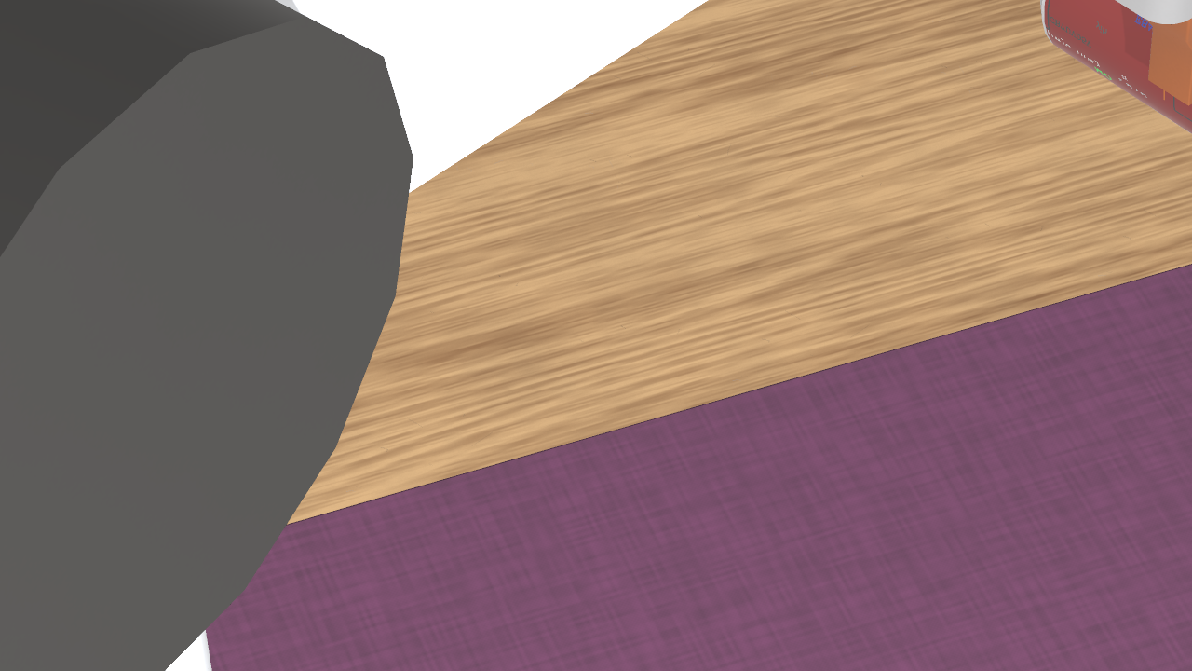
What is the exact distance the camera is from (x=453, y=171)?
2.27 meters

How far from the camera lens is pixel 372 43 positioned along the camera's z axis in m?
0.52

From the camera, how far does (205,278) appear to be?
46.8 cm

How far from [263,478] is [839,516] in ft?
2.10

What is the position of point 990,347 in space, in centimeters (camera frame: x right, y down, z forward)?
(12.3, 0.4, 118.2)

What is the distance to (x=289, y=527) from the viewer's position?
1.13 meters

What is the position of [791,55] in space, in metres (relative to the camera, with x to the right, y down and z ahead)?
(0.121, -0.173, 2.343)

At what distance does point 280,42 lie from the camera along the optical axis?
45.7 centimetres

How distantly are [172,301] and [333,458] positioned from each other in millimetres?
1659

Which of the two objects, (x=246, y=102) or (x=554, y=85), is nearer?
(x=246, y=102)

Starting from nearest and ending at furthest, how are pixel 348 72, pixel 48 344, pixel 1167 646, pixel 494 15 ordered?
pixel 48 344 → pixel 348 72 → pixel 494 15 → pixel 1167 646

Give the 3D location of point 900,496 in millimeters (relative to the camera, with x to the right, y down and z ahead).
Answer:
(92, 48, 1141)

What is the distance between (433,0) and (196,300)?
7.8 cm

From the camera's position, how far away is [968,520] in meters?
1.14

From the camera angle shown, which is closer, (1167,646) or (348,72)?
(348,72)

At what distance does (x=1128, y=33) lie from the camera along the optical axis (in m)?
1.01

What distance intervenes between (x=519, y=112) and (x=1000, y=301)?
1658 mm

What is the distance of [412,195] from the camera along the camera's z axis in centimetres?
225.7

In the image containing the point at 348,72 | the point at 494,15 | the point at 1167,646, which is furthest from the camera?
the point at 1167,646

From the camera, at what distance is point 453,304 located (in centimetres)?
219.8

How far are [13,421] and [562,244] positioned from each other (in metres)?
1.79

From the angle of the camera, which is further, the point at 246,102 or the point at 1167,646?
the point at 1167,646

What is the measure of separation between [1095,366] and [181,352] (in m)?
0.74
